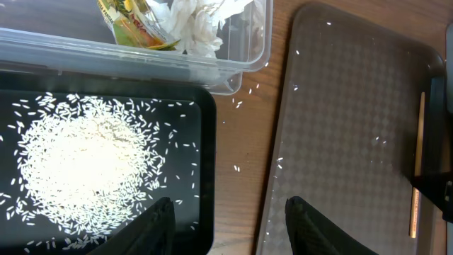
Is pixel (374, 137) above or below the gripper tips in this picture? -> In the picture, pixel (374, 137) is above the gripper tips.
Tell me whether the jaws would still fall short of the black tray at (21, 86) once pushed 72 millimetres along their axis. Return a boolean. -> True
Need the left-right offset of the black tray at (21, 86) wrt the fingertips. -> That's 21.1 centimetres to the left.
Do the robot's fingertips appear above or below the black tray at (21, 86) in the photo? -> In the photo, the robot's fingertips are below the black tray at (21, 86).
